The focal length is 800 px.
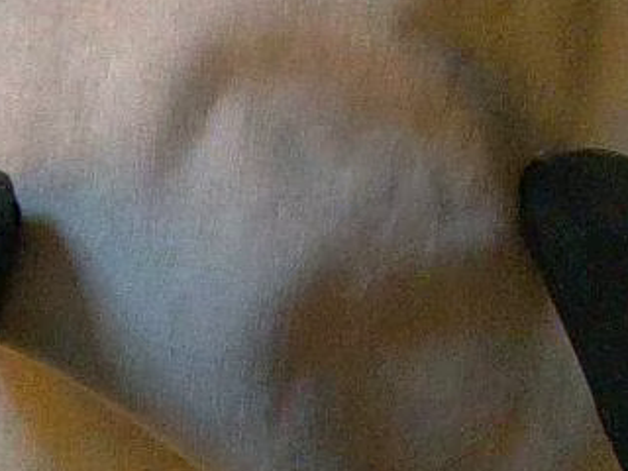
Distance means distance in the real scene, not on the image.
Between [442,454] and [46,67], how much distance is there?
7.0 cm

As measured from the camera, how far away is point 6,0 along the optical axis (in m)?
0.098

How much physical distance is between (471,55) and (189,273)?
4.4 cm

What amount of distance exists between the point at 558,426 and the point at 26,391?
69mm

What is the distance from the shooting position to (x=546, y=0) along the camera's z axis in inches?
3.91

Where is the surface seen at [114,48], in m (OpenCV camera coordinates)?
(-0.025, -0.023, 0.096)

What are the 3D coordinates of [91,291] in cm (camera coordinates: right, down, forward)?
(-2.7, 0.7, 9.4)

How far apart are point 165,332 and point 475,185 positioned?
4.2 centimetres

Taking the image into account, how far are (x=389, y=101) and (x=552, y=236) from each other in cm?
2.5

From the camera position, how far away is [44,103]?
97 millimetres

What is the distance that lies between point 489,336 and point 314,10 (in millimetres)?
46

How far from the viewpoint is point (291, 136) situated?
0.306ft

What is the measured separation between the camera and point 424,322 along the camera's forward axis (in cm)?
10.0

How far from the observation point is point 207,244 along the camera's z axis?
0.093 meters

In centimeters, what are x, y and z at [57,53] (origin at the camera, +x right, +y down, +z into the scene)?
(-3.3, -2.3, 9.7)

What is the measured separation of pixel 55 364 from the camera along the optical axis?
0.095 metres

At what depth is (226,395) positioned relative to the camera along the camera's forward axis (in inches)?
3.66

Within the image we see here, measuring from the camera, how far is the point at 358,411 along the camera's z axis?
98 mm
